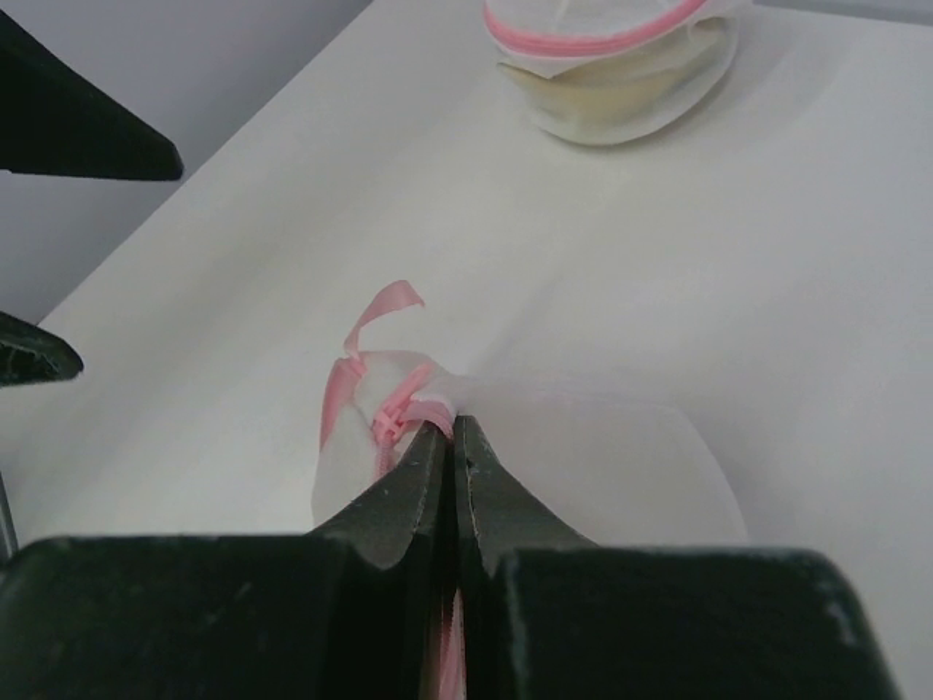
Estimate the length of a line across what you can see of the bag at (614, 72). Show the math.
Real span ~ 14.4 cm
Opposite edges: (505, 72), (723, 72)
Apparent span = 723 - 505 = 218 px
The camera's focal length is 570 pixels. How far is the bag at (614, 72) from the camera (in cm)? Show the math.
Depth = focal length * real span / apparent span = 570 * 14.4 / 218 = 37.7 cm
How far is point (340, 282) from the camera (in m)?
0.458
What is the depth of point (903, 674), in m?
0.218
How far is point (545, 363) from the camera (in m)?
0.347
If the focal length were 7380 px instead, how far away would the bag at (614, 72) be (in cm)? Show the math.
Depth = focal length * real span / apparent span = 7380 * 14.4 / 218 = 487.5 cm
